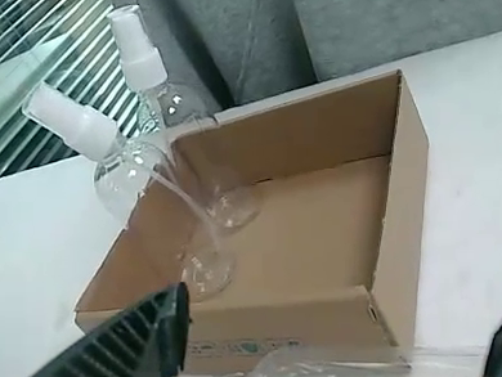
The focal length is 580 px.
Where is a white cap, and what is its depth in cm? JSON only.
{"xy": [140, 61], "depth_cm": 30.3}
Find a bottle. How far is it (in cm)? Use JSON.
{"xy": [129, 164], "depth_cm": 28.7}
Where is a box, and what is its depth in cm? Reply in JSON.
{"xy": [332, 152], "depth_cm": 35.0}
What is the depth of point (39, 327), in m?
0.394
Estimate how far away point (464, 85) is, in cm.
35.7
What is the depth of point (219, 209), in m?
0.359
